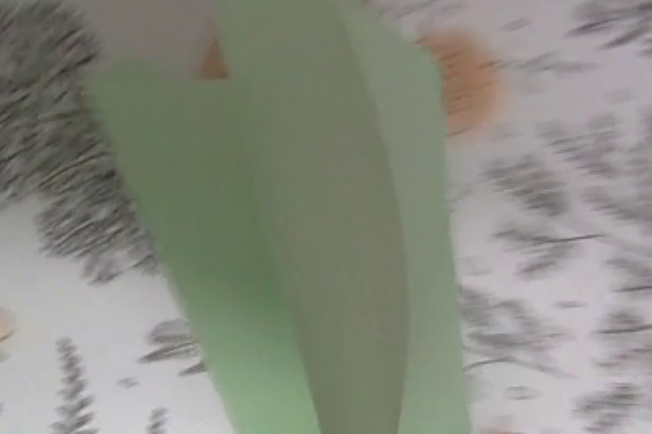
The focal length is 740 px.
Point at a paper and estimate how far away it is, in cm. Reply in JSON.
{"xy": [319, 137], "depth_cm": 19.1}
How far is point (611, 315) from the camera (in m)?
0.206
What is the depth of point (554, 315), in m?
0.202
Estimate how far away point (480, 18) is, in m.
0.199
